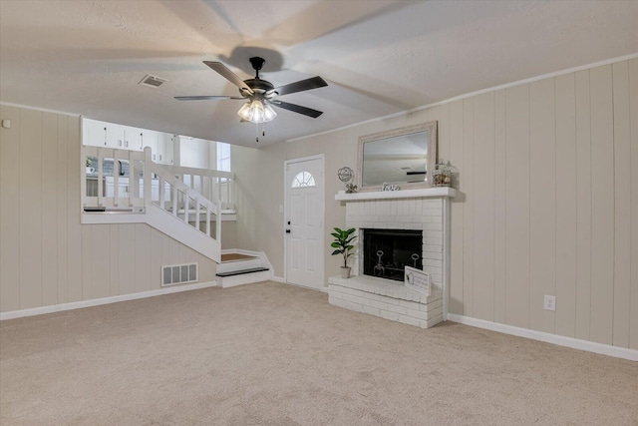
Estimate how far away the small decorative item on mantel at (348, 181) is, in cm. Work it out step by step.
Edge pixels: (343, 166), (350, 193)
Real size: about 37.2 cm
Size in the image = sqrt((350 - 343)^2 + (193 - 166)^2) = 28 px
Focal length: about 330 px
Depth = focal length * real size / size in the image = 330 * 37.2 / 28 = 438.4 cm
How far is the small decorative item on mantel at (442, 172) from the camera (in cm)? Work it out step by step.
Edge pixels: (442, 160), (442, 186)
Real size: about 28.1 cm
Size in the image = 186 - 160 = 26 px
Depth = focal length * real size / size in the image = 330 * 28.1 / 26 = 356.7 cm
